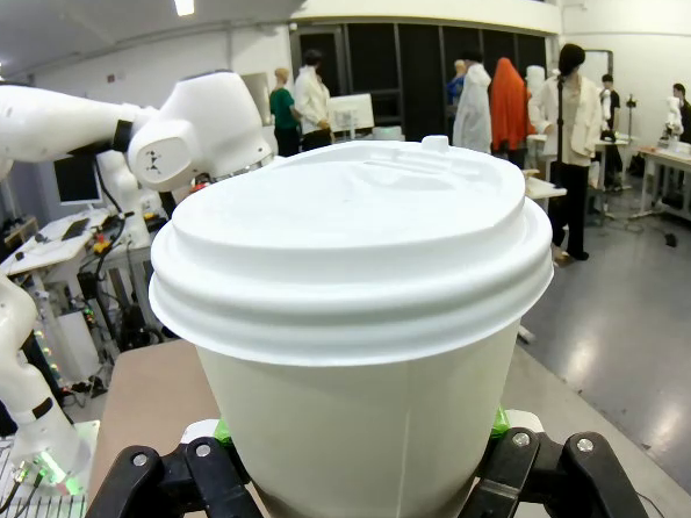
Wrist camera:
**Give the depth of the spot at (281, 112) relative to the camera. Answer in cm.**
443.5 centimeters

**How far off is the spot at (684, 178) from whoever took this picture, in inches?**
142.3 inches

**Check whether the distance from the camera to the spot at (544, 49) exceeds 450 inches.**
No

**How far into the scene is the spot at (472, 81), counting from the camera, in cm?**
325.9 centimeters

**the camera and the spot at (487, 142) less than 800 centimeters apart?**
Yes

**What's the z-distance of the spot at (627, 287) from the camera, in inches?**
103.7 inches

